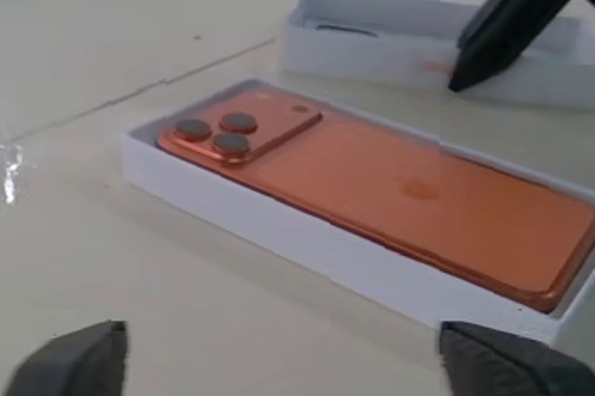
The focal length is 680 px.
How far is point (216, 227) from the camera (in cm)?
26.2
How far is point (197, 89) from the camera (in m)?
0.37
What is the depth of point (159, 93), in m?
0.36
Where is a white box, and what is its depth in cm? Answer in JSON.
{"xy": [375, 272], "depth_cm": 22.9}
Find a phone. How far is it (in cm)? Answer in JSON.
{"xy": [496, 229], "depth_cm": 23.6}
